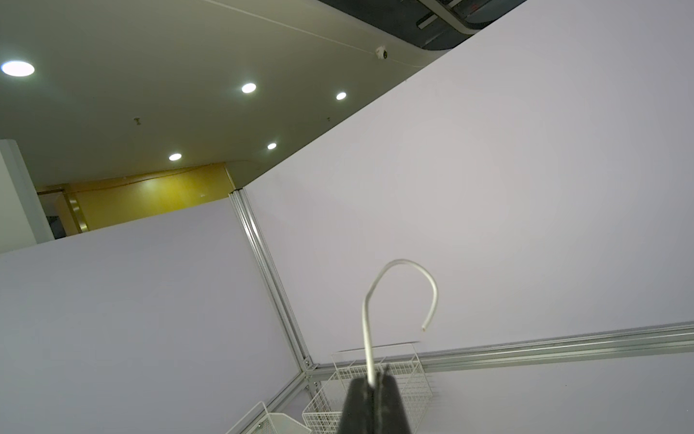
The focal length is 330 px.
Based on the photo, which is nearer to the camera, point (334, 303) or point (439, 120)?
point (439, 120)

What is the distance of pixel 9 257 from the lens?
61.4 cm

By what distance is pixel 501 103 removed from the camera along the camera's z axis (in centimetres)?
55.1

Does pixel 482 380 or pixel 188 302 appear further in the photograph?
pixel 188 302

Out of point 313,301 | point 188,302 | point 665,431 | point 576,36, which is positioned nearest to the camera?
point 576,36

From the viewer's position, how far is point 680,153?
43.6 cm

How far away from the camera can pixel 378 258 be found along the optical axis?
2.531ft

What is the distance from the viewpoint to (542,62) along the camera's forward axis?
0.504 m

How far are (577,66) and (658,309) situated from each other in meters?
0.388

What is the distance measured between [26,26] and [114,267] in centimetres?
170.3

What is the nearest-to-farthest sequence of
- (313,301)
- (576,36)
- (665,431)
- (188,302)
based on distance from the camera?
1. (576,36)
2. (665,431)
3. (188,302)
4. (313,301)

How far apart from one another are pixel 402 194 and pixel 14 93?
2559 mm

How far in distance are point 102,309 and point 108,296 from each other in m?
0.024

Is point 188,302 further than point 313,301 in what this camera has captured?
No

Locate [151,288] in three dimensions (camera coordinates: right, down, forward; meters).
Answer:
(-0.430, 0.147, 0.759)

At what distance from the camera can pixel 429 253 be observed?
69.5 cm

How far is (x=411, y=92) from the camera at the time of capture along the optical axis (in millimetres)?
630

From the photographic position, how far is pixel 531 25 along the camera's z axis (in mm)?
501

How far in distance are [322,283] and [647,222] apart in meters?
0.697

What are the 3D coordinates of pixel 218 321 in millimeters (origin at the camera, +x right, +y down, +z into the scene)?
(-319, 244, 853)

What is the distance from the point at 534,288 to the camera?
1.942ft

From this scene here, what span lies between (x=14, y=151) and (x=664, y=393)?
4.565ft

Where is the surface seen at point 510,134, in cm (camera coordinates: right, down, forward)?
(29.1, -13.8, 55.4)
